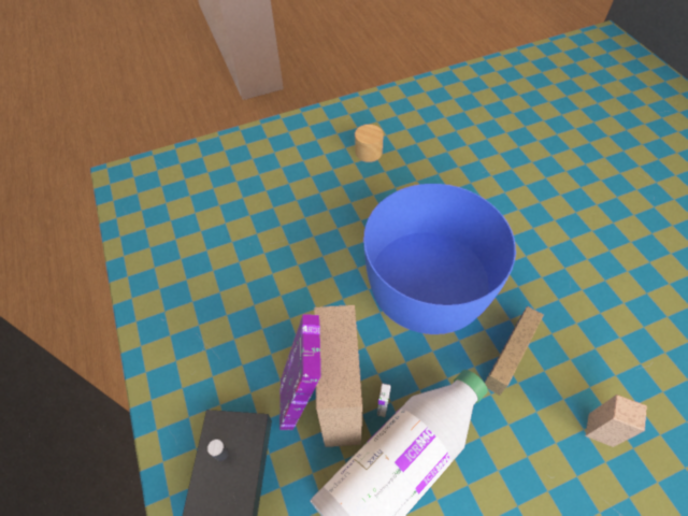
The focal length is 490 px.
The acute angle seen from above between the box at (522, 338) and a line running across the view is 56 degrees.
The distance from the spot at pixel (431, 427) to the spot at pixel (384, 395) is 5.1 centimeters.
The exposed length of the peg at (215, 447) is 2.3 centimeters.
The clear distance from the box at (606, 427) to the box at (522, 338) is 8.0 centimeters.
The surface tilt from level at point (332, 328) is 0 degrees.
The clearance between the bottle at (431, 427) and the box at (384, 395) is 1.0 centimeters.
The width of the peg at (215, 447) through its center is 1.3 centimeters.
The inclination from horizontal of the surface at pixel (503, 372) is 0 degrees.
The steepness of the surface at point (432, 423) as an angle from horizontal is 1 degree.
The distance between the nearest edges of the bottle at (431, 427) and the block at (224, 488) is 4.9 centimeters.
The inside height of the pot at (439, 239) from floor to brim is 7.9 centimeters.
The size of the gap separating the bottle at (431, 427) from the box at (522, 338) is 1.6 centimeters.
